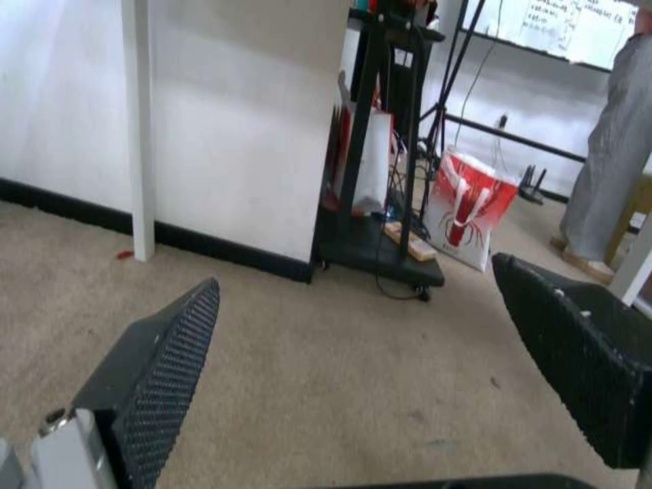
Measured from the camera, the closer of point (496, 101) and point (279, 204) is point (279, 204).
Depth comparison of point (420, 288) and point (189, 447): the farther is point (420, 288).
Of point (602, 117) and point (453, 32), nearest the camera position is point (602, 117).
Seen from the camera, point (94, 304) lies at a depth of 27.0 in.
